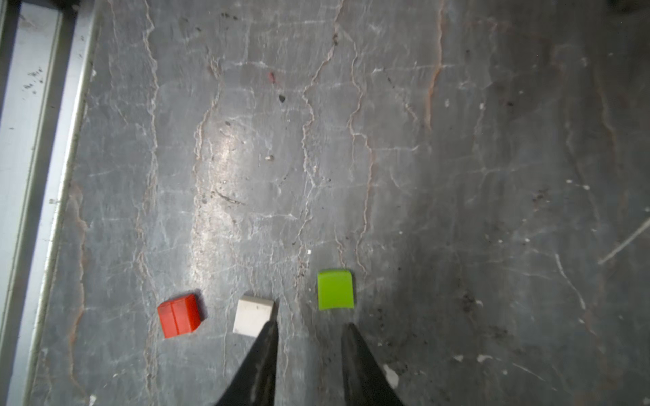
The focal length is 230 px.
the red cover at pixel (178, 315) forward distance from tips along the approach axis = 1.8 centimetres
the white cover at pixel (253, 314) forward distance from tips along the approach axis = 1.9 centimetres
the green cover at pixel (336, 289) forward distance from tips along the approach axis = 2.5 centimetres
